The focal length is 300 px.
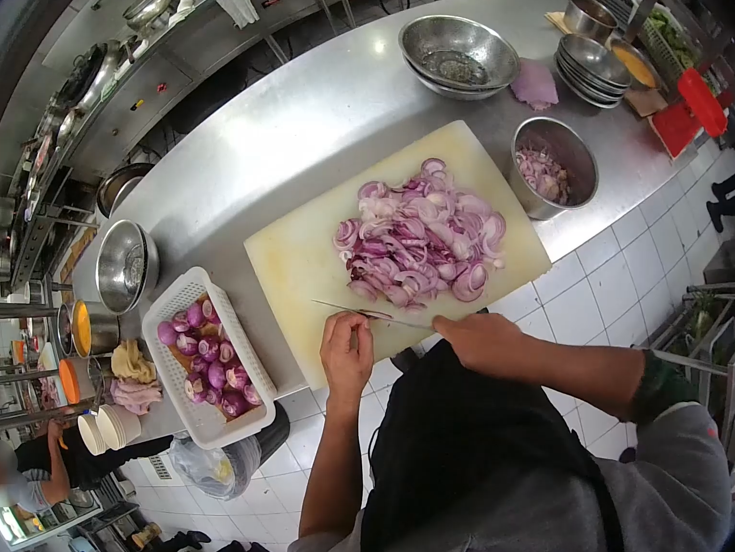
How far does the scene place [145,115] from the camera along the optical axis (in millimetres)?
1219

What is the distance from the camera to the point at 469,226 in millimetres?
427

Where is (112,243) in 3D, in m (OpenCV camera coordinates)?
(-0.681, -0.092, 0.572)

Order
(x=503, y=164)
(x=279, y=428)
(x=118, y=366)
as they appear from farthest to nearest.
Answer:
(x=279, y=428), (x=118, y=366), (x=503, y=164)

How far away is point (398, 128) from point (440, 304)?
0.352 m

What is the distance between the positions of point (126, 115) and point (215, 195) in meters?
1.424

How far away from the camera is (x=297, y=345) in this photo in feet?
1.607

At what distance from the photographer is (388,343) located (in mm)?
471

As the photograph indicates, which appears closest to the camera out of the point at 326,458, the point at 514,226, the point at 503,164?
the point at 326,458

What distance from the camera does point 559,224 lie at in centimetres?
46.0

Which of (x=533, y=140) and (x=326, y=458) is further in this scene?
(x=533, y=140)

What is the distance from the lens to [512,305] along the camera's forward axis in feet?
4.250

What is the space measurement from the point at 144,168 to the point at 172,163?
0.544m

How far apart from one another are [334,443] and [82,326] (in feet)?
2.815

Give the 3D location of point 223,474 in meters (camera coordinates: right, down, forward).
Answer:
(-0.596, 0.830, 0.926)

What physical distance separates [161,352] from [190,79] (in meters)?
1.551

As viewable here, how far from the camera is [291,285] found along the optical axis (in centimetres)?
49.7

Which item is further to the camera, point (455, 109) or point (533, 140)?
point (455, 109)

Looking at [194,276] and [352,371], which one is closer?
[352,371]

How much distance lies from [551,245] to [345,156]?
0.427 metres

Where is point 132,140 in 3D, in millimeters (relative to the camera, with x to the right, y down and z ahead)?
(-1553, -918, 1350)

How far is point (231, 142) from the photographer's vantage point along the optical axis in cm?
60.1

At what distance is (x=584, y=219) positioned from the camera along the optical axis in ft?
1.483
